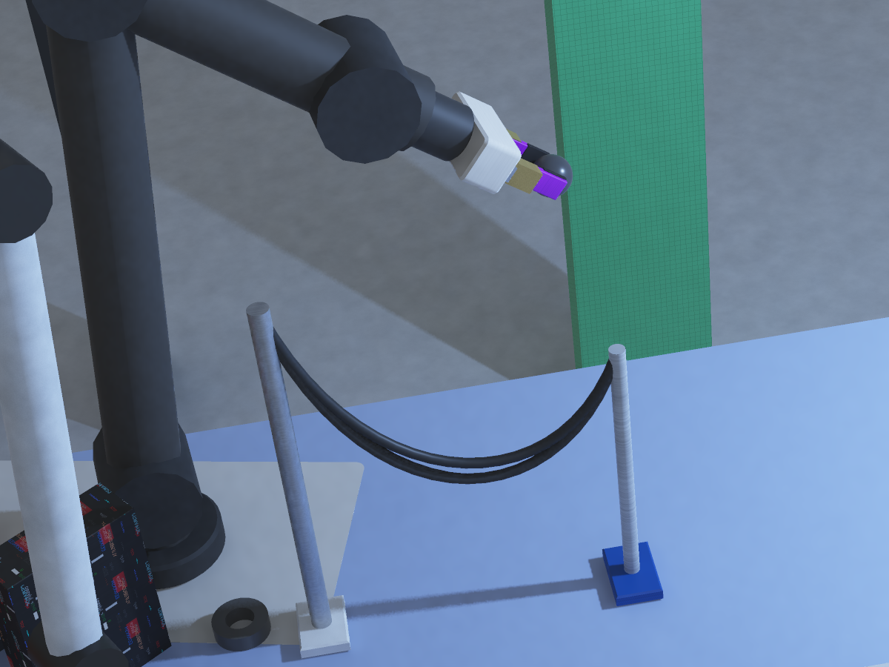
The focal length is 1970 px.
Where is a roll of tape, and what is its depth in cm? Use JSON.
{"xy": [244, 634], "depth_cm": 211.6}
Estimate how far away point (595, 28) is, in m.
3.14
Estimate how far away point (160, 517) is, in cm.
216.4
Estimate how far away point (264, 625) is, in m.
2.12
